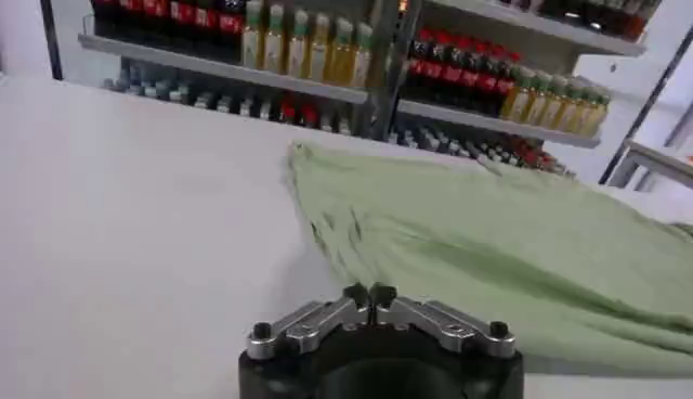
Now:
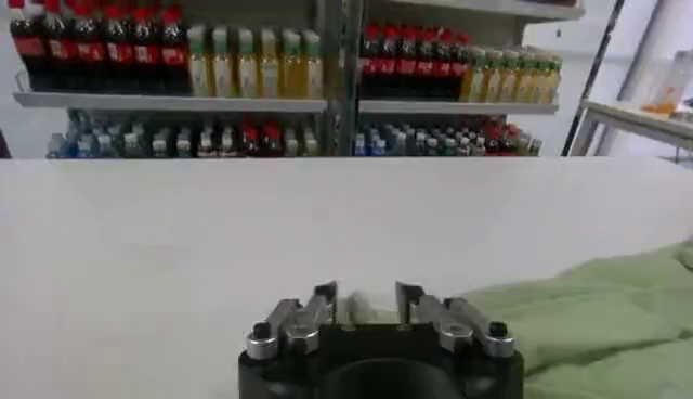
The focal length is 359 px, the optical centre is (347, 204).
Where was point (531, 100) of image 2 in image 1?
[572, 130]
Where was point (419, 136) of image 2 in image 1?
[452, 145]
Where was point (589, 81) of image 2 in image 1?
[636, 122]
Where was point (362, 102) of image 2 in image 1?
[402, 101]
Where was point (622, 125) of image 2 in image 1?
[664, 170]
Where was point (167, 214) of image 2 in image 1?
[205, 157]
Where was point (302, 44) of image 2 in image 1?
[354, 34]
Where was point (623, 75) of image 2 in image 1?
[674, 122]
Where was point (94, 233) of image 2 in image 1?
[137, 159]
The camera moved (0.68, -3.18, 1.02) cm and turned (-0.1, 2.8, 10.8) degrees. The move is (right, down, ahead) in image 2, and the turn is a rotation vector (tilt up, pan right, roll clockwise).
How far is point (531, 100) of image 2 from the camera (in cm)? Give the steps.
In image 1: (572, 130)
Lens distortion: small
Corrected for the turn = (572, 130) rotated by (0.1, -2.8, -10.8) degrees = (531, 93)
Disparity in y = 93 − 100 = -7 px, too small to triangulate
Depth by eye ≈ 144.8 cm
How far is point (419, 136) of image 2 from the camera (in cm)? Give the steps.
In image 1: (452, 145)
Lens distortion: small
Corrected for the turn = (452, 145) rotated by (0.1, -2.8, -10.8) degrees = (421, 128)
Disparity in y = 128 − 136 = -8 px, too small to triangulate
Depth by eye ≈ 139.9 cm
